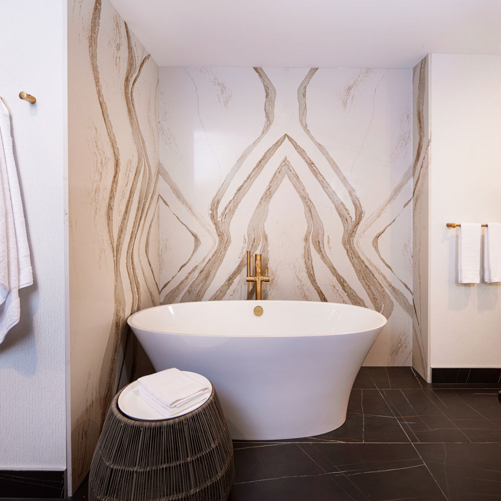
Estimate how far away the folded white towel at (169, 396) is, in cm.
139.1
